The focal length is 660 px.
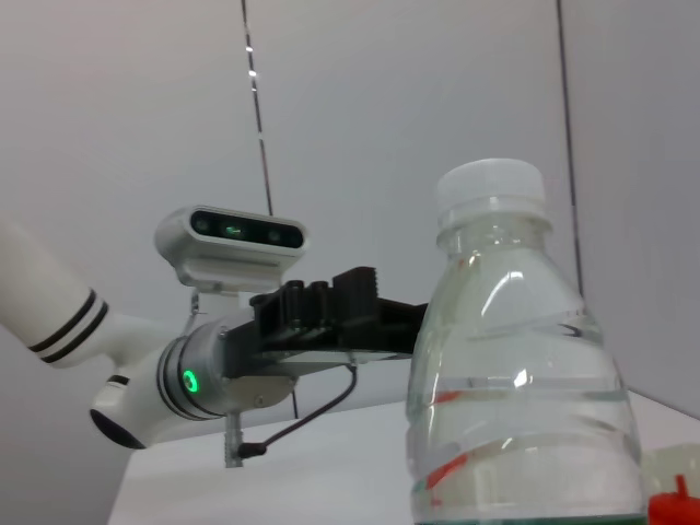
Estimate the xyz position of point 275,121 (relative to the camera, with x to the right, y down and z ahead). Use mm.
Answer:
(-102, -176, 821)

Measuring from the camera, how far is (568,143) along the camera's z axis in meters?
0.886

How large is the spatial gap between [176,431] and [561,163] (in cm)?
60.0

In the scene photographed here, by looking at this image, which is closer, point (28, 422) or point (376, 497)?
point (376, 497)

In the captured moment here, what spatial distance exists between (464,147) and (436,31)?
0.491ft

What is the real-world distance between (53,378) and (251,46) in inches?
18.05

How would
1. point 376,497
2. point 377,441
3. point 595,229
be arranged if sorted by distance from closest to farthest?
point 376,497, point 377,441, point 595,229

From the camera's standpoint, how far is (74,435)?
2.594 feet

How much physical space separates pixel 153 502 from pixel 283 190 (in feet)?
1.271

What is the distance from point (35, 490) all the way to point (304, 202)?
0.467 meters

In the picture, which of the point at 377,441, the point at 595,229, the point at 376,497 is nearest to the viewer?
the point at 376,497

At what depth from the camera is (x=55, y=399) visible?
78.2cm

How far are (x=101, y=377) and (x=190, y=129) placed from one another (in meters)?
0.314

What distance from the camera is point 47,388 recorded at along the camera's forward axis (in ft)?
2.558

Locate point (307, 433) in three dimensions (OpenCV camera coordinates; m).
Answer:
(-0.059, 0.202, 0.789)

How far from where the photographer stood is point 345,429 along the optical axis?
79.4 centimetres

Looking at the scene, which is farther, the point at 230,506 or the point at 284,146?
the point at 284,146

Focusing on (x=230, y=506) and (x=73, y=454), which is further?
(x=73, y=454)

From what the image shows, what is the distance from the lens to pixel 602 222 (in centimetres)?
84.3

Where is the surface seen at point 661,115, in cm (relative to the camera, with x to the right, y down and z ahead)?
(32.3, -15.8, 71.0)

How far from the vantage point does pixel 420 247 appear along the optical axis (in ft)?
2.846

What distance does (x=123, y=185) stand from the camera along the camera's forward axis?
791 mm

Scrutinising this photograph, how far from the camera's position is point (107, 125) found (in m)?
0.781
